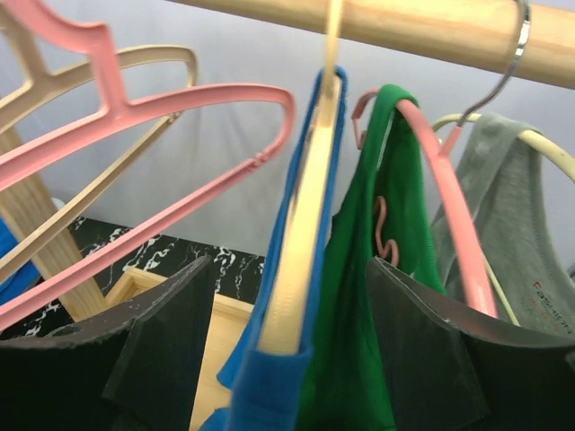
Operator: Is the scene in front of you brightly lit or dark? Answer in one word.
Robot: Bright
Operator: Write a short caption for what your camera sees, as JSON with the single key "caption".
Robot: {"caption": "Gripper fingers in front of hangers and draped fabric on a wooden clothes rail"}
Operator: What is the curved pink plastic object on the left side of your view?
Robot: It is a clothes hanger.
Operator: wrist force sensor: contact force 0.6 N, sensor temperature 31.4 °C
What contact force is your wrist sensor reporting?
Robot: The wrist sensor reports a contact force of 0.6 N.
Operator: How far is the wooden rail seen at 404,27 from me, looking through this camera? Roughly is fine.
Robot: ~6 inches
